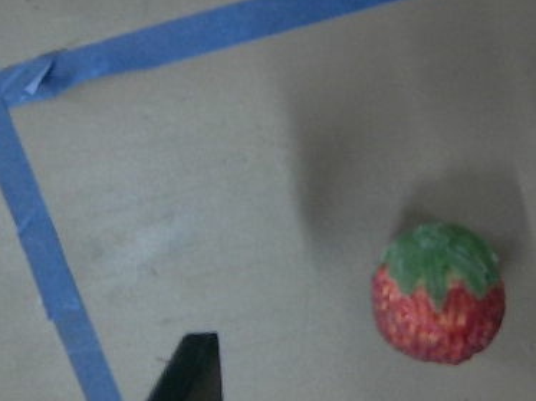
[INFO] fingertip distance (the strawberry @ (439, 288)) (mm): 20
